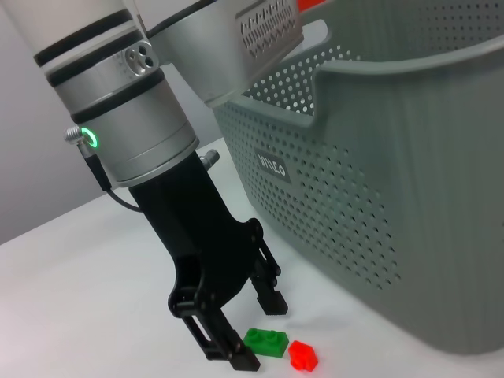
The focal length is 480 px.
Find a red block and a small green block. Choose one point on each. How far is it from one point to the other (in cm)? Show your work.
Red block: at (303, 357), depth ≈ 32.3 cm
Small green block: at (264, 342), depth ≈ 34.8 cm
Difference in the image plane ≈ 2.6 cm
Depth difference = 34.8 − 32.3 = 2.5 cm
Distance = √(difference in the image plane² + depth difference²) = √(2.6² + 2.5²) = 3.6 cm
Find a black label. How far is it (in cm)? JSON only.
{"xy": [270, 163], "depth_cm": 37.7}
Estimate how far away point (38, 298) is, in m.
0.52
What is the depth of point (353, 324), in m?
0.35
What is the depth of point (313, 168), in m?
0.32
